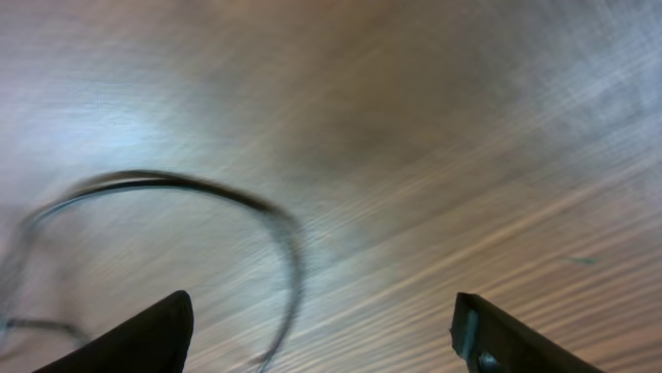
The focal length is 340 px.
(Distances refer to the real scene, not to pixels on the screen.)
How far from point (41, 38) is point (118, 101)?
0.026 m

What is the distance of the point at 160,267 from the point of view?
15.2 centimetres

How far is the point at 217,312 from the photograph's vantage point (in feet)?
0.551

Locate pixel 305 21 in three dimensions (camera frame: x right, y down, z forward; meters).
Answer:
(-0.006, -0.048, 0.098)

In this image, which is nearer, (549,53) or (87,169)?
(549,53)

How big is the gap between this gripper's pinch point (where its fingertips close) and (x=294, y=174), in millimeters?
51

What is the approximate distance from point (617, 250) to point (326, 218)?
4.95 inches

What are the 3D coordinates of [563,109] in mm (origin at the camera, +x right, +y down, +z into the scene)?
(78, -25, 111)

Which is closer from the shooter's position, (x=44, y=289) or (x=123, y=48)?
(x=123, y=48)

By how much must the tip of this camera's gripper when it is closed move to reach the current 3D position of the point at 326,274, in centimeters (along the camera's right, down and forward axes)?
(0.0, 0.5, 5.8)

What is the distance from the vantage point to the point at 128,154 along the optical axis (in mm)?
122

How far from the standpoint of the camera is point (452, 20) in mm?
97

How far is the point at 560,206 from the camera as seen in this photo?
13.1 centimetres

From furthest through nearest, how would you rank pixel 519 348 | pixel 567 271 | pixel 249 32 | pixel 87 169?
pixel 567 271, pixel 87 169, pixel 249 32, pixel 519 348

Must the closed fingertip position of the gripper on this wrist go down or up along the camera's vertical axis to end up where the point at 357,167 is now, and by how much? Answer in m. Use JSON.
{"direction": "up", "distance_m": 0.042}

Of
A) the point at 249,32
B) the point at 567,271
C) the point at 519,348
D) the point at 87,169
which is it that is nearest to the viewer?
the point at 519,348

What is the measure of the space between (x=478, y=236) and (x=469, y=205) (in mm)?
17

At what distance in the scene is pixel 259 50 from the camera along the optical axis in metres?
0.102

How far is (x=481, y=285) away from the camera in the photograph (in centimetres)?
15.5

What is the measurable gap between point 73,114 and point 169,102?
3.5cm

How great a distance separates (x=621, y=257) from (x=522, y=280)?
0.041m

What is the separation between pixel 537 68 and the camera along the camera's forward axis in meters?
0.104

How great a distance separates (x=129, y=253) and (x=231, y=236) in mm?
48

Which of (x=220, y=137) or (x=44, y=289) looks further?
(x=44, y=289)

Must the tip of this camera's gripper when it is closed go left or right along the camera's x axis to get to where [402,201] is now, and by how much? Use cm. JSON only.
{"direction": "right", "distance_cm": 3.0}

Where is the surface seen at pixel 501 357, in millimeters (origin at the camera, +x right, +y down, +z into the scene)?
(38, 38, 73)

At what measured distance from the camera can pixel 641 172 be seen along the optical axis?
122 mm
